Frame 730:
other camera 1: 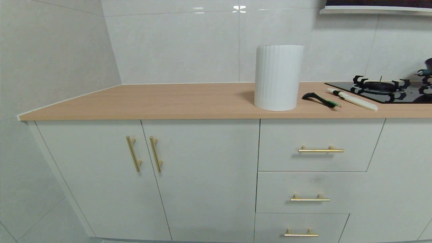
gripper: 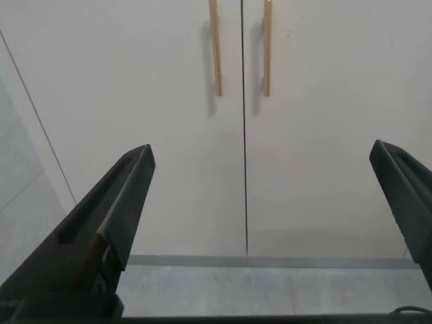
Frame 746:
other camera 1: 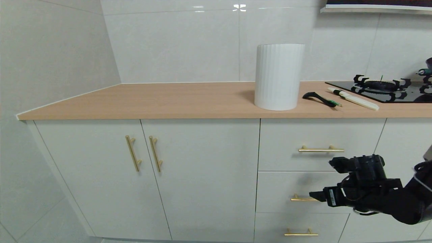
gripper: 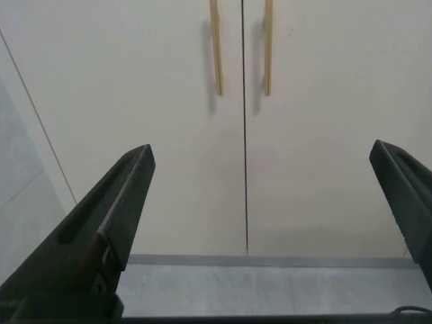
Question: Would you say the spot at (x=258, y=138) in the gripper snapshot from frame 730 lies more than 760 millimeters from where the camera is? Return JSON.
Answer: {"value": false}

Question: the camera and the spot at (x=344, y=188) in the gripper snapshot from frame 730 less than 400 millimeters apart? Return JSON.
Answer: {"value": false}

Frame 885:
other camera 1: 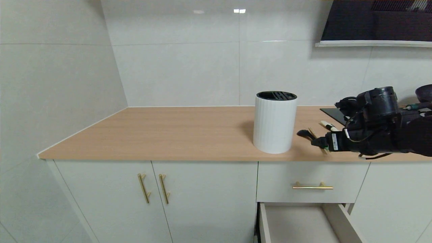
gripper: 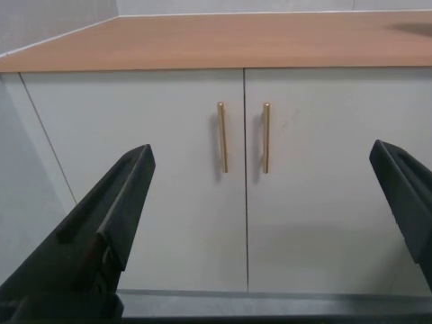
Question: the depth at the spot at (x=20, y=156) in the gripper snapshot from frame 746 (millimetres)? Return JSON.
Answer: {"value_mm": 605}

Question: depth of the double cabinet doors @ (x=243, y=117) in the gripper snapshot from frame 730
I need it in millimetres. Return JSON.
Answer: {"value_mm": 547}

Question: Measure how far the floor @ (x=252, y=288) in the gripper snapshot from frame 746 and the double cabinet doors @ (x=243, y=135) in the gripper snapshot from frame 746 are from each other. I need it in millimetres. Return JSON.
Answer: {"value_mm": 456}

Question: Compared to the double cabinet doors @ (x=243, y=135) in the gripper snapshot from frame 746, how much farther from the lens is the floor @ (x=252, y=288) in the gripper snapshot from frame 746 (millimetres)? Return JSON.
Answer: {"value_mm": 221}

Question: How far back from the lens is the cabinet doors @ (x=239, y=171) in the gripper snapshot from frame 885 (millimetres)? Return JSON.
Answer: {"value_mm": 612}

